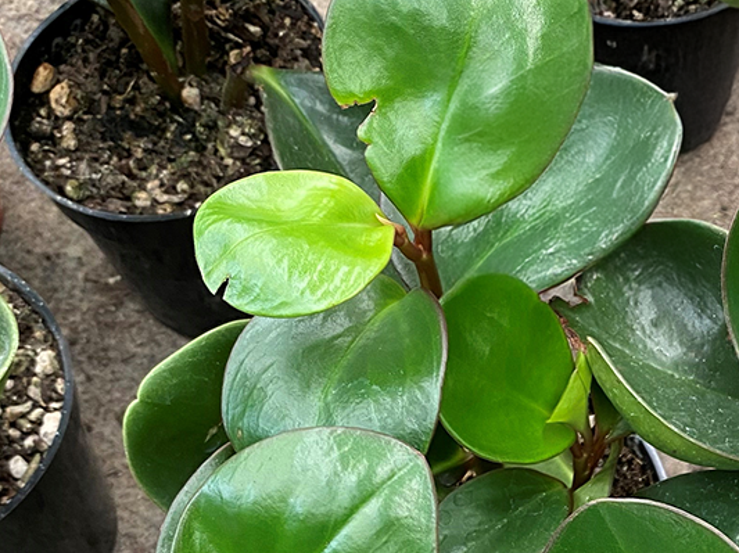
[INFO] depth to the black plastic nursery pot at x=122, y=233 (centimeters): 74.2
[INFO] sensor-to-potted peperomia plant at x=451, y=284 distance (centimeters): 55.2
[INFO] depth to the black pot rim at x=96, y=209 (centimeters): 73.9
[INFO] line length the black plastic nursery pot at x=122, y=233 to the potted peperomia plant at x=451, y=284 (centimeters): 22.7
[INFO] depth at pixel x=706, y=319 (centimeters): 53.1
